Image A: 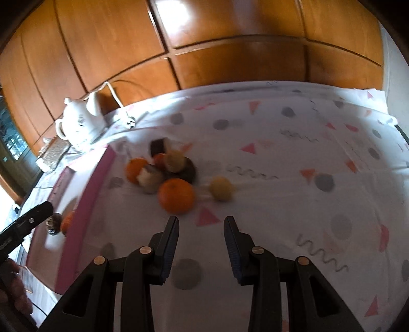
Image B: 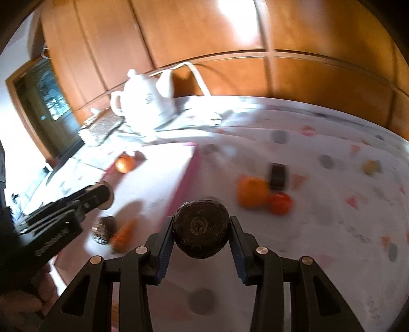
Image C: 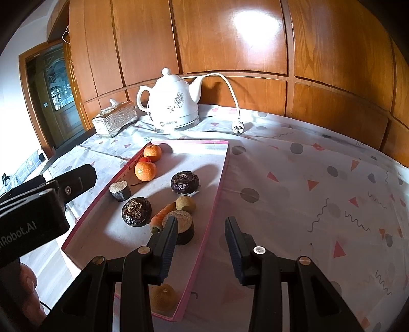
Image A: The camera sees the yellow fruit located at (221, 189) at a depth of 167 millimeters.
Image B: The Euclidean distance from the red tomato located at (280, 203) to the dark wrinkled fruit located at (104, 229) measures 236 millimeters.
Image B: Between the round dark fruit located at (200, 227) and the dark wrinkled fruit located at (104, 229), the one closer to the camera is the round dark fruit.
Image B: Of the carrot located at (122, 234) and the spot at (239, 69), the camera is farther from the spot at (239, 69).
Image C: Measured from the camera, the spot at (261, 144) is 316 millimeters away.
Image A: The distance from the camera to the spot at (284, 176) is 176 millimeters.
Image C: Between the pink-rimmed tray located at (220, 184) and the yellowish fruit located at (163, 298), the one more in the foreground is the yellowish fruit.
